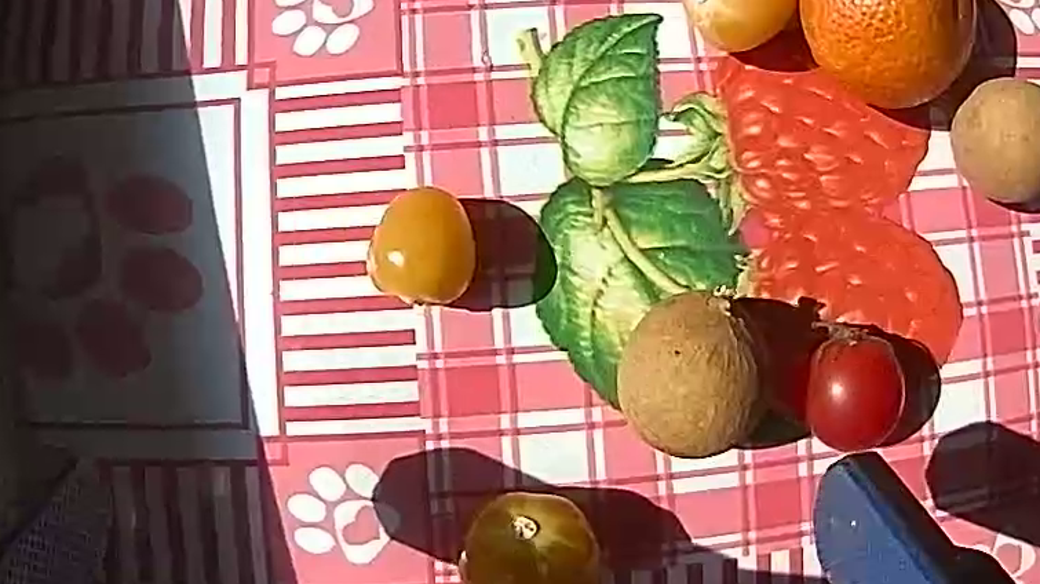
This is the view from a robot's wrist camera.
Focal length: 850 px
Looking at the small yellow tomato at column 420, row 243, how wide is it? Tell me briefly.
Close to 0.017 meters.
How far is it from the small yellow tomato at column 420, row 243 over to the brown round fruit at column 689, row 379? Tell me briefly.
Straight line: 0.047 meters.
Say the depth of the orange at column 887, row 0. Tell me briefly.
Its depth is about 0.126 meters.
